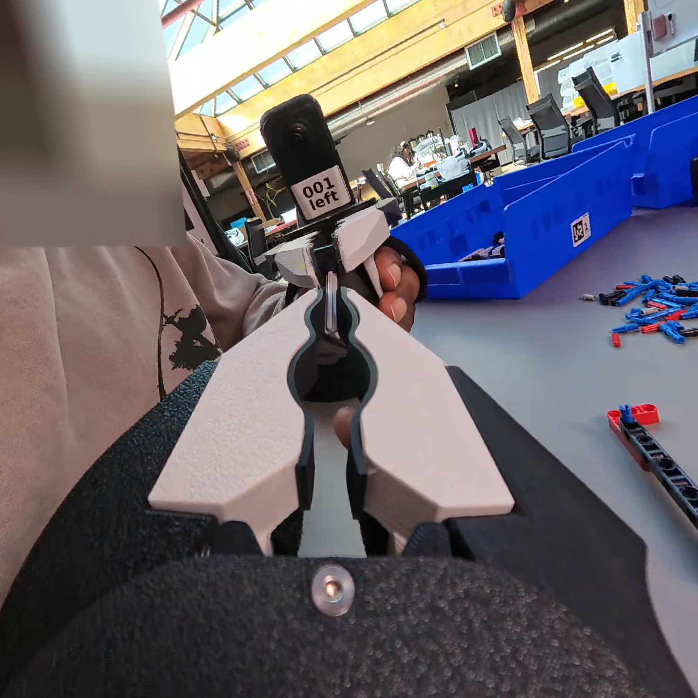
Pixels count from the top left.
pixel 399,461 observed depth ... 73 millimeters
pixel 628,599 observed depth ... 56 millimeters
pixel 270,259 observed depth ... 220 millimeters
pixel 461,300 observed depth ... 480 millimeters
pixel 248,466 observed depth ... 71 millimeters
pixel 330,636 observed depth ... 48 millimeters
